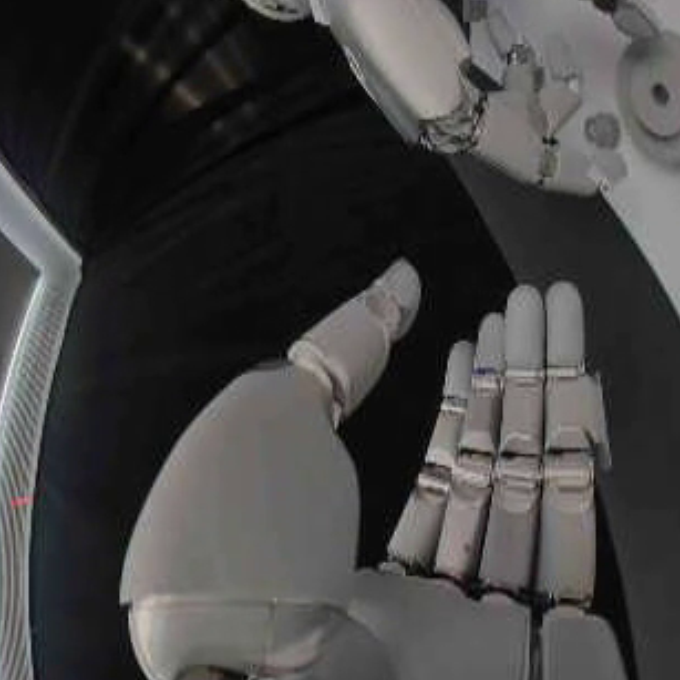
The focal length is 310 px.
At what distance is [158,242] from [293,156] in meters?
0.710

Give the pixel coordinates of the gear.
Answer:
(665, 94)

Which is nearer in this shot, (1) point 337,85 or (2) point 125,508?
(2) point 125,508

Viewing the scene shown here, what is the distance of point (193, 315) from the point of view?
40.26 inches

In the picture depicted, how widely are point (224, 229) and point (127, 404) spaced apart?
651 millimetres

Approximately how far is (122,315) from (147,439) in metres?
0.587

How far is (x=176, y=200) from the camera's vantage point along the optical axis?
1449 millimetres

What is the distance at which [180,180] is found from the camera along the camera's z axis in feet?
4.939

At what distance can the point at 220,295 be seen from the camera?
40.09 inches

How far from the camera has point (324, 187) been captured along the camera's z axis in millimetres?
1110

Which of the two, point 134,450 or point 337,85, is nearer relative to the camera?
point 134,450

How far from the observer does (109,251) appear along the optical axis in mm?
1508

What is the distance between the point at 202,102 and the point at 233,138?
0.799 ft

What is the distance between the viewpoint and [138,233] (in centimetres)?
145.3

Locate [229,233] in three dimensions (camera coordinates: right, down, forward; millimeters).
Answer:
(-436, -343, 1157)

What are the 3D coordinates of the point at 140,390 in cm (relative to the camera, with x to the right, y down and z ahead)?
(-71.5, 12.1, 96.1)

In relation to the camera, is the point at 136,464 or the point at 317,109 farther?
the point at 317,109

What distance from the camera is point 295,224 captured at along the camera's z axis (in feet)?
3.473
